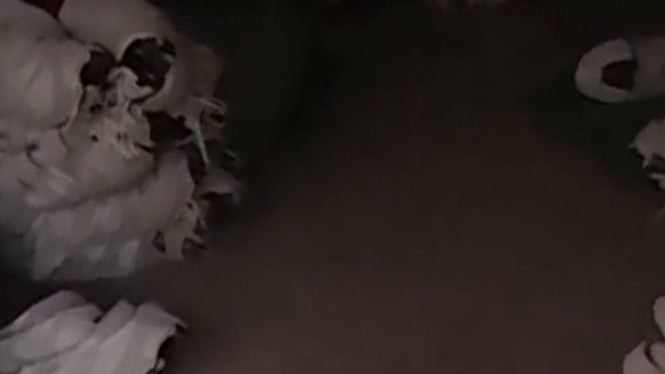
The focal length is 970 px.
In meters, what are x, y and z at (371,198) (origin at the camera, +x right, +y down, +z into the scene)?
(0.075, 0.022, 1.875)

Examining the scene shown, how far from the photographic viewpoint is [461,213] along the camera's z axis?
177.2 cm

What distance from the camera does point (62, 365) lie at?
4.854 feet

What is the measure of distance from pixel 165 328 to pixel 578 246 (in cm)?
68.9

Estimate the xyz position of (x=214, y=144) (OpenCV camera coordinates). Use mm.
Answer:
(-229, -82, 1890)

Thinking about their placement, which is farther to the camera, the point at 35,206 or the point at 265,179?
the point at 265,179

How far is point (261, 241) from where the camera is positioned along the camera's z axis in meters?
1.902

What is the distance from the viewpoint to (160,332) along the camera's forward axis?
148.9 cm

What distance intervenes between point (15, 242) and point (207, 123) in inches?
16.59

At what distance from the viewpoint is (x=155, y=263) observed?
1.819 metres

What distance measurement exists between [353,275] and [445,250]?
187mm

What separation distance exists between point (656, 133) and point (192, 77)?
2.762ft

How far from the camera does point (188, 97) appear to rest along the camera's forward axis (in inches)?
71.76

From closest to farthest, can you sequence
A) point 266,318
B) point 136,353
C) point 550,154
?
point 136,353
point 550,154
point 266,318

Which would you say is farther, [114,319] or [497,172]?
[497,172]

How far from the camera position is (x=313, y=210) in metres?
1.913

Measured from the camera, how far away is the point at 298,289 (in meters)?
1.884

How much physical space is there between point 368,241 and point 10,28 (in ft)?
2.564

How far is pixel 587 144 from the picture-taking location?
65.75 inches

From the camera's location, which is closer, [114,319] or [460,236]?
[114,319]

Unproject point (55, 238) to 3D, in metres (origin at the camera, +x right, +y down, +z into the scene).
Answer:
(-0.499, 0.093, 1.766)

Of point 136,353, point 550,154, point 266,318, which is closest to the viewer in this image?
point 136,353

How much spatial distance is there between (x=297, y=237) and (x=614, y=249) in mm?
611
